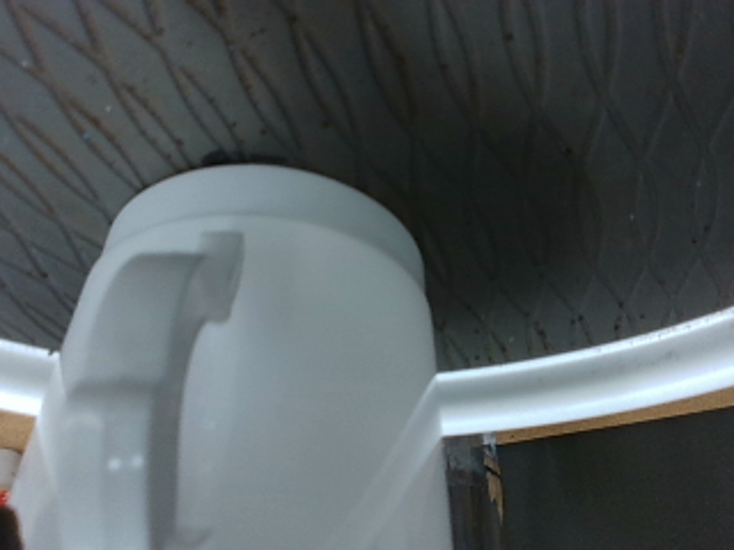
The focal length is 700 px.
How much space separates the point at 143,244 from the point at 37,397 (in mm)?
77

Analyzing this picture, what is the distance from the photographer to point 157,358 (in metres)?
0.064

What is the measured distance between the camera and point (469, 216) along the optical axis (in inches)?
5.16

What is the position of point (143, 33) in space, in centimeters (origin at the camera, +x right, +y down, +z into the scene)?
(-3.3, -3.4, 10.0)

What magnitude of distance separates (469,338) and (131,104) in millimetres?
92

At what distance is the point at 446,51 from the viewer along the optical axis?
10.2 cm

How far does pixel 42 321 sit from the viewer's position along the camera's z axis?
161mm

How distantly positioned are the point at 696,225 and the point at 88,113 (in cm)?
10.9

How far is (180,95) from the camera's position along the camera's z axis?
0.109 meters

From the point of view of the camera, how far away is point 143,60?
0.341 feet

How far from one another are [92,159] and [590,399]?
121 mm

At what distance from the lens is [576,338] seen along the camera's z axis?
0.165m

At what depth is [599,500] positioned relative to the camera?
660 mm

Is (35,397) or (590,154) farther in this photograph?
(35,397)

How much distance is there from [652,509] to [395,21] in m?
0.641

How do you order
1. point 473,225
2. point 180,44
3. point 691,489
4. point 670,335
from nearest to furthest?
point 180,44 → point 473,225 → point 670,335 → point 691,489

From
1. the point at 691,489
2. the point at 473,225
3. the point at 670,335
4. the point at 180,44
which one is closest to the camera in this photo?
the point at 180,44

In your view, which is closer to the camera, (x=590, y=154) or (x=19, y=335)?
(x=590, y=154)

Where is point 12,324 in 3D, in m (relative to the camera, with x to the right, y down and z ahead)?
(-0.084, 0.011, 0.162)

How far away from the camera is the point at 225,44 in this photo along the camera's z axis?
0.333 feet

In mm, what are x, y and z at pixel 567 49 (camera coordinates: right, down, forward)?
(27, -32, 102)

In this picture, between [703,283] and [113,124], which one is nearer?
[113,124]

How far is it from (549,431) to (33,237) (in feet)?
2.056
